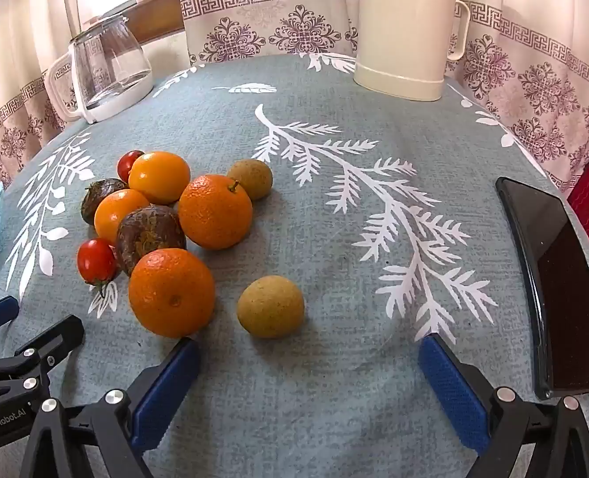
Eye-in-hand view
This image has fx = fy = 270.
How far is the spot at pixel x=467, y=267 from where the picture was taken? 5.0 in
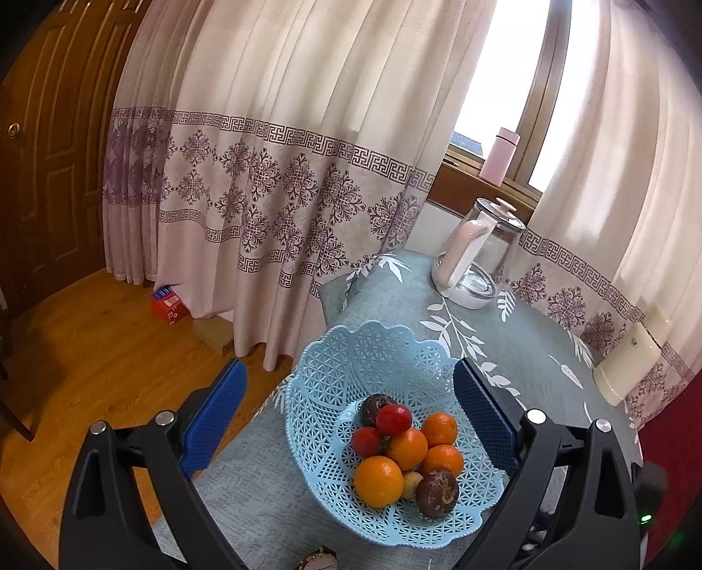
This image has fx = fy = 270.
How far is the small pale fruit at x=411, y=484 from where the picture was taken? 6.7 in
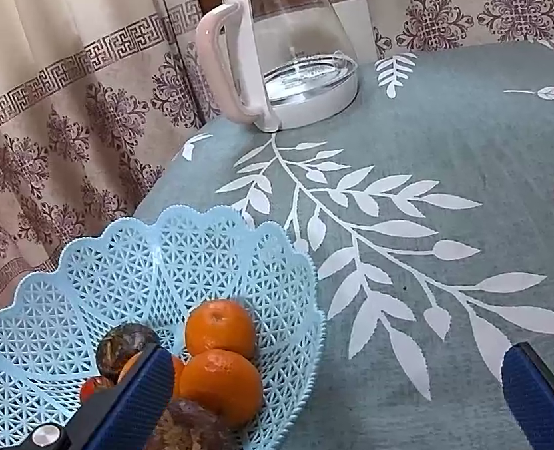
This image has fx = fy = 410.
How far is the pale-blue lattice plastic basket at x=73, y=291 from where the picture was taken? 10.4 in
